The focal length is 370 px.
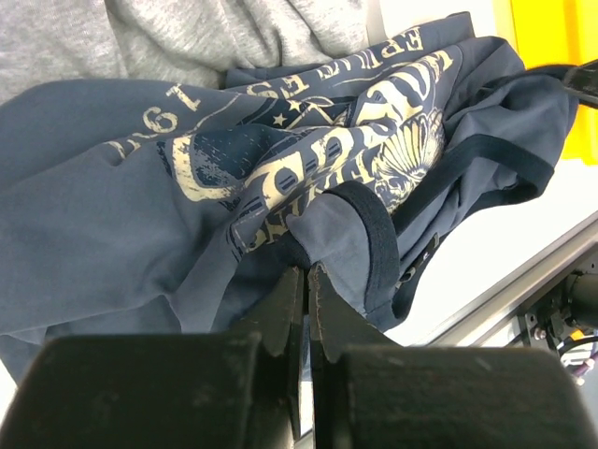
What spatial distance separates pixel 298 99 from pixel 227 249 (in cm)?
9.3

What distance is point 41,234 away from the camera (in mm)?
134

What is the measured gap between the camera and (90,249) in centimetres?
14.7

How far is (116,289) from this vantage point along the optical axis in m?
0.16

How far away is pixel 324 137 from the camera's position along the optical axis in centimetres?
16.7

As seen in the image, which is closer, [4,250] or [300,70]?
[4,250]

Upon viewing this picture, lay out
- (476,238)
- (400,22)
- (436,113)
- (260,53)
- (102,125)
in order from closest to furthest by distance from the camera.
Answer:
(102,125)
(260,53)
(436,113)
(400,22)
(476,238)

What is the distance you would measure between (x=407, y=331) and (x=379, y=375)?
0.30m

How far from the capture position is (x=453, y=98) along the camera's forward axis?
0.27 metres

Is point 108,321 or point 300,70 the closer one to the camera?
point 108,321

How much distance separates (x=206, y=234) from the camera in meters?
0.17

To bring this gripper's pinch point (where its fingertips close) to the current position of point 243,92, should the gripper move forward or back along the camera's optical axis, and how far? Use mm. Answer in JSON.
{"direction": "forward", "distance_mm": 39}

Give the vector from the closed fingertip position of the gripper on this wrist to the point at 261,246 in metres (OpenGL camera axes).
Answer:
(-0.021, 0.009, -0.024)

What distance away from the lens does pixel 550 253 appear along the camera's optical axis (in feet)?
1.39

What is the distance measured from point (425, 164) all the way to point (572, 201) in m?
0.33

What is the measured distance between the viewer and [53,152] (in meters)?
0.14

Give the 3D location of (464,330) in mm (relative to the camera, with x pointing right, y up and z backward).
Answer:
(156, -102, -351)

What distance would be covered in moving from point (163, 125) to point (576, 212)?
0.49 metres

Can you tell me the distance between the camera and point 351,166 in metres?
0.21

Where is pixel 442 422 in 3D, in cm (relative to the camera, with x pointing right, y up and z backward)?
(1.1, -1.6, -2.9)

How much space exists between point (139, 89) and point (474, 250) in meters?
0.32

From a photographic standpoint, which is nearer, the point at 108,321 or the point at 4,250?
the point at 4,250

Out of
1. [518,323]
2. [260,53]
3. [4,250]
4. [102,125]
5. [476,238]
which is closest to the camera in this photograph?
[4,250]

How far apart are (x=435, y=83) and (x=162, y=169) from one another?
0.19 m

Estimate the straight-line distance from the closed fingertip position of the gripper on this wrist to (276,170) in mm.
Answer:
44

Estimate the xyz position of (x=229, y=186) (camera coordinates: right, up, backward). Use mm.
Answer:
(-33, 17, -163)

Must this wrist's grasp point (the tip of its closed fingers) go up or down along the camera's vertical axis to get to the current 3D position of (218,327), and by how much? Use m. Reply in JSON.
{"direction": "down", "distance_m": 0.027}
